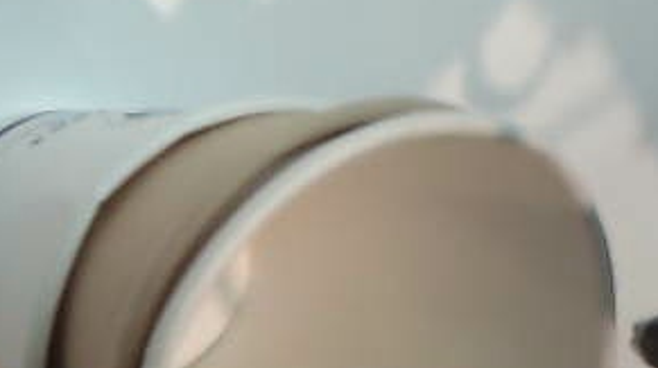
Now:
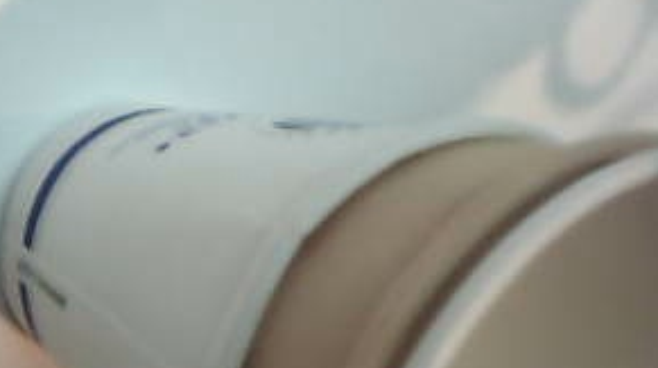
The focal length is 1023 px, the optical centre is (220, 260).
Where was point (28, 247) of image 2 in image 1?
out of view
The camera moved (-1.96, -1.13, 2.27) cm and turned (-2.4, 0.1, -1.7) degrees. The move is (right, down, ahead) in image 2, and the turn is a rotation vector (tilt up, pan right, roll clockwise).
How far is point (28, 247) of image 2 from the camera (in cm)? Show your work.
Same point in image 1: out of view, so can't triangulate
Depth by eye ≈ 16.5 cm
